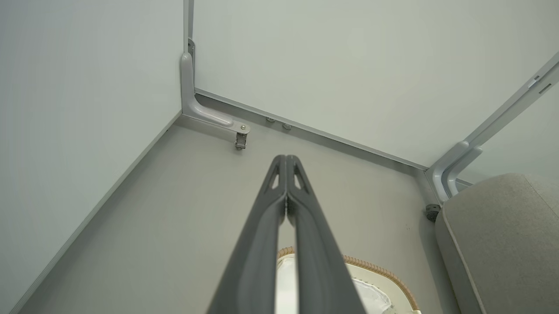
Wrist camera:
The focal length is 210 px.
(1) Work out how far the point at column 152, row 238 is from the camera's viewpoint. Reply in plain English.
Solution: Around 45.5 centimetres.
(2) The point at column 467, row 32 is how far from the camera? Reply in plain English.
Solution: 50.8 centimetres or so.
(3) Who's farther from the camera here, the point at column 480, row 161 or the point at column 384, row 63? Reply in plain English.
Solution: The point at column 480, row 161 is further.
(4) The point at column 156, row 35 or the point at column 61, row 233, which one's closer? Reply in plain English.
Solution: The point at column 61, row 233 is the nearer one.
(5) Does the gap between the lens and the point at column 70, row 42 exceed 60 centimetres? (Y/N)
Solution: N.
(6) Estimate how far the point at column 70, row 42 lies from the point at column 156, row 35 in the physical scene. Reply in plain English.
Solution: approx 18.1 centimetres
